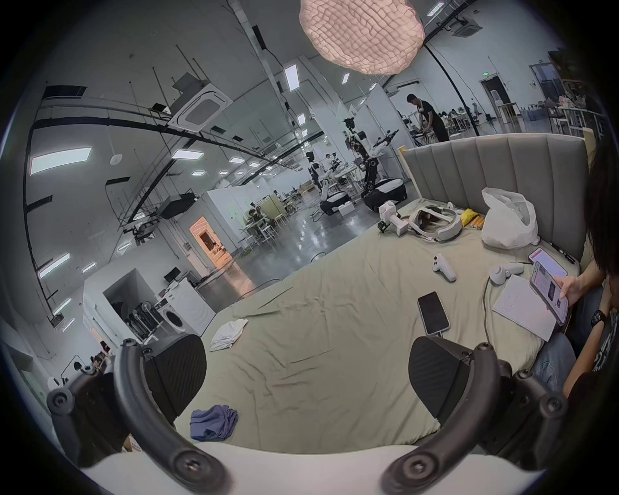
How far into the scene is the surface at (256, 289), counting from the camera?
Around 113.9 in.

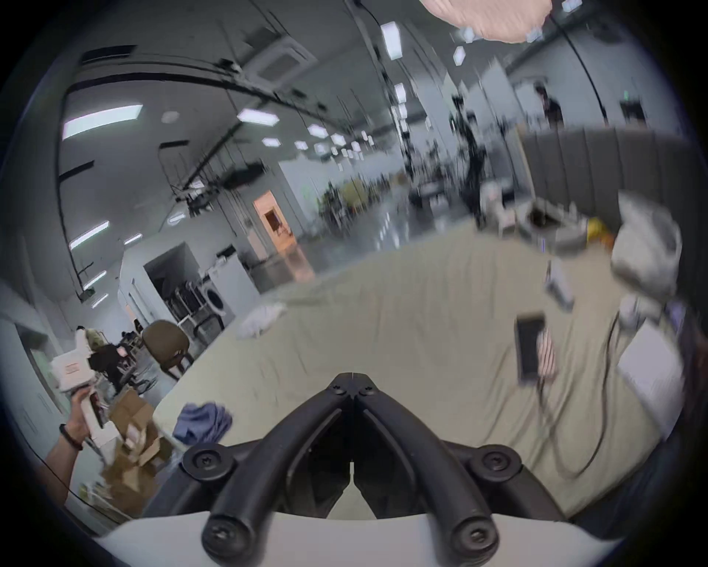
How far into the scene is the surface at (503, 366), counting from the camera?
Around 11.7 in.

